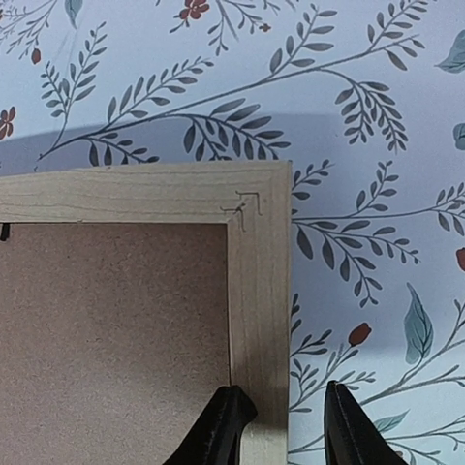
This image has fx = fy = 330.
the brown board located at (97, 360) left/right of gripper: left
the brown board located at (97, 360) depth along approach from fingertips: 20 millimetres
